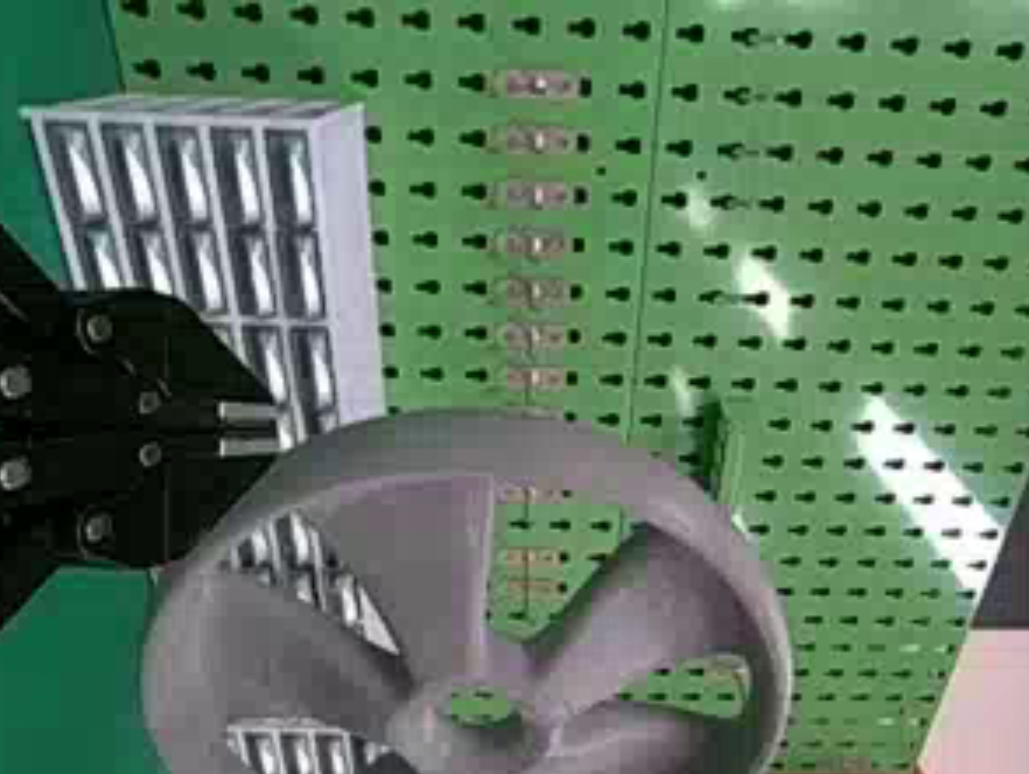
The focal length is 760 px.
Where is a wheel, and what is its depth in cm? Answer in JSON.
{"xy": [390, 481], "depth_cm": 26.8}
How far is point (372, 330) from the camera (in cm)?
78.8
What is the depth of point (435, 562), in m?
0.309
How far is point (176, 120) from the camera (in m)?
0.571
